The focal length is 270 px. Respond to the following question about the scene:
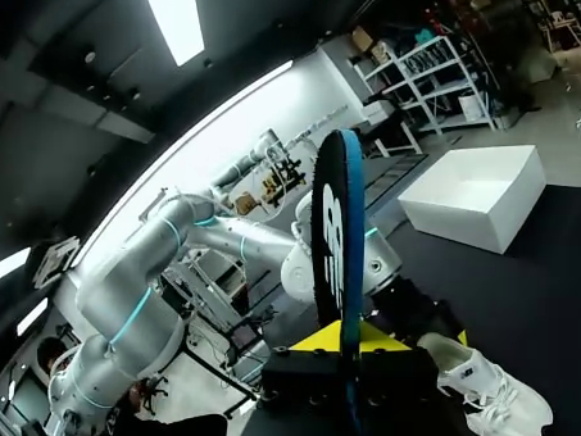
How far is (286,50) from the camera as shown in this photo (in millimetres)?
4273

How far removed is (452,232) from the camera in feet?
2.145

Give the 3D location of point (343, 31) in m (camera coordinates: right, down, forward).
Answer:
(0.803, -3.627, 4.258)

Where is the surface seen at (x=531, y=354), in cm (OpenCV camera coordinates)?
(40.1, 24.5, 28.0)

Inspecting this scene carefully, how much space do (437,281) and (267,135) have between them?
4.430 ft

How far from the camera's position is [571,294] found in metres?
0.281

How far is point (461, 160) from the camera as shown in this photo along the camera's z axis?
80.5 centimetres

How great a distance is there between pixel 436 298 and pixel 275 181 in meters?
3.634

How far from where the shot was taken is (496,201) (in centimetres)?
46.5

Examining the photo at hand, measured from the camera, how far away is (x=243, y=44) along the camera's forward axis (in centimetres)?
400.5

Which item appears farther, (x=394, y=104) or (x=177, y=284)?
(x=394, y=104)

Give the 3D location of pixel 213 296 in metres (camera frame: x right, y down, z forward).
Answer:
(-0.644, 0.621, 2.065)

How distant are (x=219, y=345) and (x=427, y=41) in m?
4.226

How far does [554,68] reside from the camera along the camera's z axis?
2.398 m

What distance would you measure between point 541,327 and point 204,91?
16.518 feet

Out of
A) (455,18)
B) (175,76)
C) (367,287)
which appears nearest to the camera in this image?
(367,287)

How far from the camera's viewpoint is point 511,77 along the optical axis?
2419 mm

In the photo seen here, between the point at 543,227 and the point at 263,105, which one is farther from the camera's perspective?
the point at 263,105

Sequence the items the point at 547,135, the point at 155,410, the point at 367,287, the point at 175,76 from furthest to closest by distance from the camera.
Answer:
1. the point at 175,76
2. the point at 155,410
3. the point at 547,135
4. the point at 367,287

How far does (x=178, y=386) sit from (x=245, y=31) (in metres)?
5.276

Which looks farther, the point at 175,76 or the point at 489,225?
the point at 175,76

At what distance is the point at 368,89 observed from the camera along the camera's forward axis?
14.496 feet

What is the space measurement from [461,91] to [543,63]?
6.580 feet
